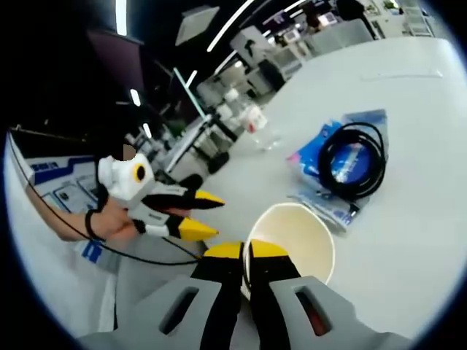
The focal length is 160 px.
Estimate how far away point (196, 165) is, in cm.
175.3
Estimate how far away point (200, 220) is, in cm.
39.1
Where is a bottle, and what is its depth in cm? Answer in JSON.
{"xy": [250, 117], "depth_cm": 33.5}
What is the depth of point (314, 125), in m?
0.321
